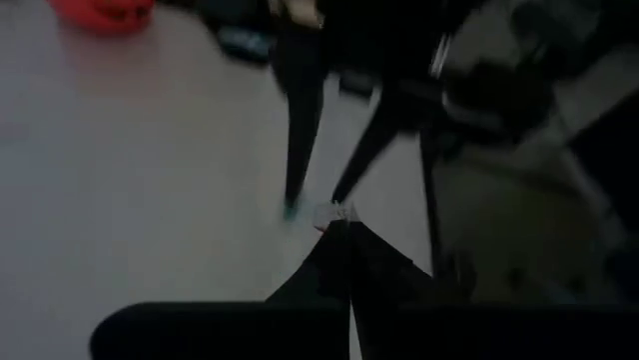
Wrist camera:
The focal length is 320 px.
<question>Please report the distance between the lens and the spot at pixel (x=79, y=286). Report lengths in inches.</question>
<answer>It's roughly 12.5 inches from the lens.</answer>
<question>what depth is the spot at pixel (x=222, y=179) at
Report lengths in inches.</question>
<answer>16.9 inches from the camera.</answer>
<question>how far between the spot at pixel (x=79, y=286) and the spot at pixel (x=186, y=111)
Report lengths in inches.</question>
<answer>Looks like 10.4 inches.</answer>
<question>how far away is the spot at pixel (x=19, y=298) from the camera in this shot
Report lengths in inches.</question>
<answer>The depth is 11.8 inches.</answer>
<question>What's the as-the-crow-flies distance from the spot at pixel (x=222, y=179) to the spot at pixel (x=553, y=240)? Report lengths in inches.</question>
<answer>About 79.7 inches, straight-line.</answer>
<question>Order the spot at pixel (x=131, y=108) and the spot at pixel (x=553, y=240) by distance to the camera: which is closest?</question>
<answer>That would be the spot at pixel (x=131, y=108).</answer>
<question>Which of the two, the spot at pixel (x=586, y=97) or the spot at pixel (x=186, y=111), is further from the camera?</question>
<answer>It would be the spot at pixel (x=586, y=97).</answer>
